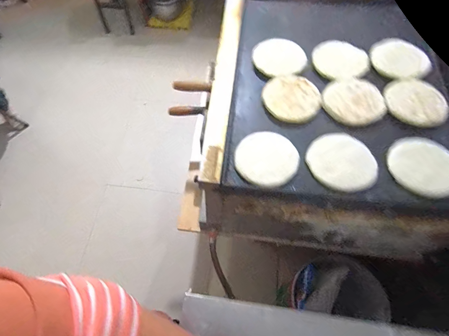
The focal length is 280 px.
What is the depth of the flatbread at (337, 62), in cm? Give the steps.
Edge pixels: (311, 60), (369, 60)
Physical size ~ 13.9 cm
Apparent size = 369 - 311 = 58 px
Distance = focal length * physical size / apparent size = 280 * 13.9 / 58 = 67.1 cm
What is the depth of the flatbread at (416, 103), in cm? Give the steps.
Edge pixels: (385, 103), (447, 103)
Physical size ~ 13.5 cm
Apparent size = 447 - 385 = 62 px
Distance = focal length * physical size / apparent size = 280 * 13.5 / 62 = 61.0 cm
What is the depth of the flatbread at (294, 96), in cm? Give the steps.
Edge pixels: (261, 99), (321, 99)
Physical size ~ 13.6 cm
Apparent size = 321 - 261 = 60 px
Distance = focal length * physical size / apparent size = 280 * 13.6 / 60 = 63.5 cm
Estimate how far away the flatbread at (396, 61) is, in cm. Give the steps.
Edge pixels: (370, 60), (430, 60)
Physical size ~ 14.4 cm
Apparent size = 430 - 370 = 60 px
Distance = focal length * physical size / apparent size = 280 * 14.4 / 60 = 67.2 cm
